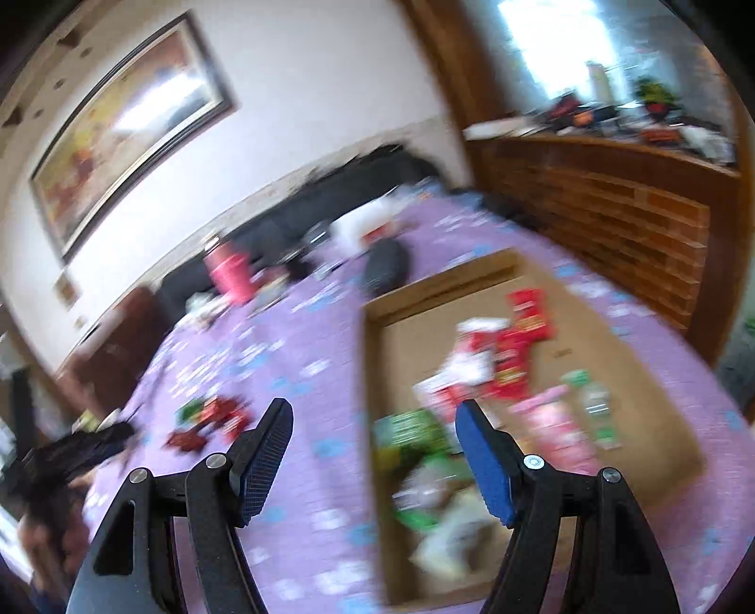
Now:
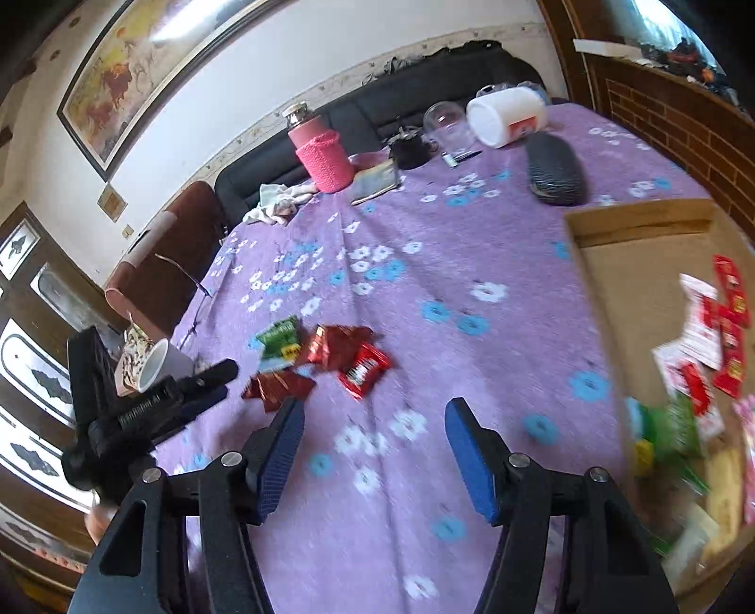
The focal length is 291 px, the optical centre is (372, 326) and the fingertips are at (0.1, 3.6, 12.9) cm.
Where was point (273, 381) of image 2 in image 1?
[185, 434]
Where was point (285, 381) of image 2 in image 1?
[191, 435]
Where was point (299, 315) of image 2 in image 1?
[205, 396]
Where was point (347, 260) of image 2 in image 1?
[237, 357]
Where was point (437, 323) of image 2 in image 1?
[280, 390]
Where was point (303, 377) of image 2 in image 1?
[203, 433]
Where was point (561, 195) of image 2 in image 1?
[377, 290]
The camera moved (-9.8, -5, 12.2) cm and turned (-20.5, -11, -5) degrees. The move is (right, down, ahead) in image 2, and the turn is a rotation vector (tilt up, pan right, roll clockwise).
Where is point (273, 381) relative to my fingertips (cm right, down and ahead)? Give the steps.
In image 1: (185, 434)
Lens distortion: too large to triangulate
Depth ≈ 24.6 cm
Right of the camera ≈ -8.9 cm
Down from the camera ≈ 4.9 cm
Offset = (right, down, depth) - fingertips = (-8.9, 4.9, 24.6) - (0.1, 3.6, 12.9) = (-9.0, 1.3, 11.7) cm
Would the fingertips close on that exact spot? no
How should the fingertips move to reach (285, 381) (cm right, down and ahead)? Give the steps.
In image 1: (191, 435)
Lens distortion: too large to triangulate
Depth ≈ 24.9 cm
Right of the camera ≈ -7.8 cm
Down from the camera ≈ 5.0 cm
Offset = (right, down, depth) - fingertips = (-7.8, 5.0, 24.9) - (0.1, 3.6, 12.9) = (-7.9, 1.4, 12.0) cm
Would the fingertips close on that exact spot? no
